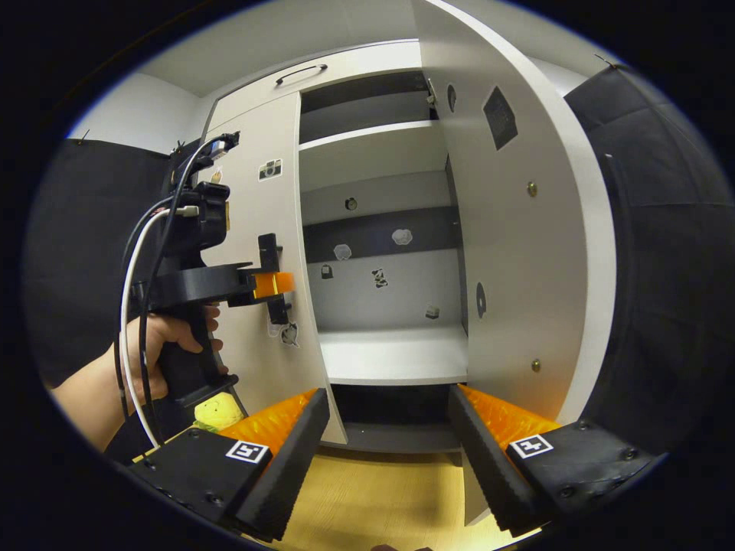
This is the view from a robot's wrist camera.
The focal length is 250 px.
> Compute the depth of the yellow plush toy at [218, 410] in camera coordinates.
55.5 cm
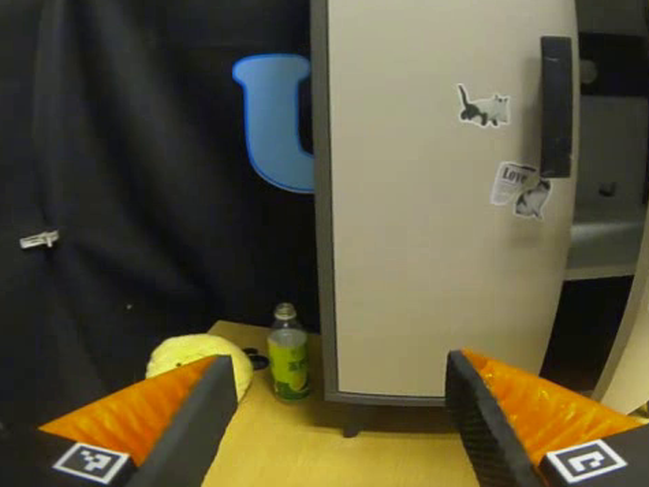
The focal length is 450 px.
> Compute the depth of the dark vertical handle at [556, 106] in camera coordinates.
34.3 cm
